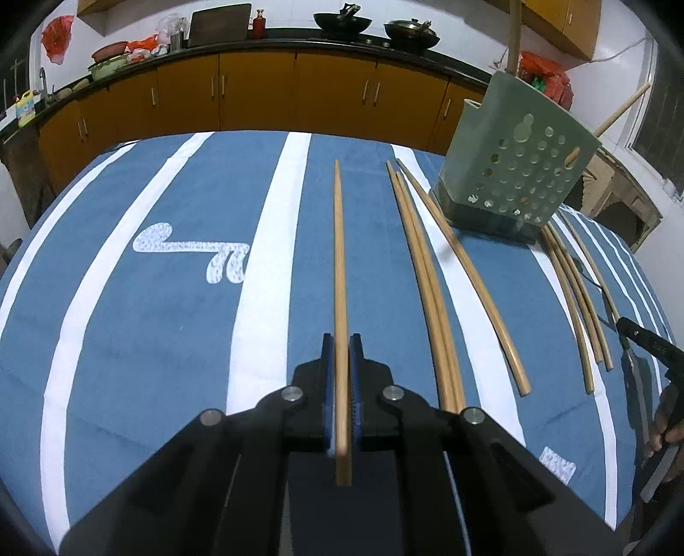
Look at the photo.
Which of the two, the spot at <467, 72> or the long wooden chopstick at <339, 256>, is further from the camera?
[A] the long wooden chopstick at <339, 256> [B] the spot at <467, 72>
B
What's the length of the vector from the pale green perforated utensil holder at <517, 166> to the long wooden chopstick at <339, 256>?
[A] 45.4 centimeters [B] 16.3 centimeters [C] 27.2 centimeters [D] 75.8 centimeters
B
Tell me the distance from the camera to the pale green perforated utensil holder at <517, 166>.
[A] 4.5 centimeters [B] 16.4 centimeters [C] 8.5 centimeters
B
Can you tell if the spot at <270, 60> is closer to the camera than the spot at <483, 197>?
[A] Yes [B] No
B
